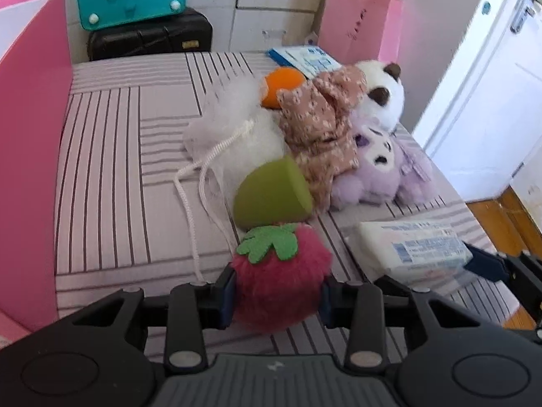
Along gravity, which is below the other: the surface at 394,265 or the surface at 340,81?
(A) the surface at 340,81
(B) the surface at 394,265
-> B
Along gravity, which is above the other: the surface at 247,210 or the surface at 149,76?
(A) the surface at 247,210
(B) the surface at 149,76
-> A
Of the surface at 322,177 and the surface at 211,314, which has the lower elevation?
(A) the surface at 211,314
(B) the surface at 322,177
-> B
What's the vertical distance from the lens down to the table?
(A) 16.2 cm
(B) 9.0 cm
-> A
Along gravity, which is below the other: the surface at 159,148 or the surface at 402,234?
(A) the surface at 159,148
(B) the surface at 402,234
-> A
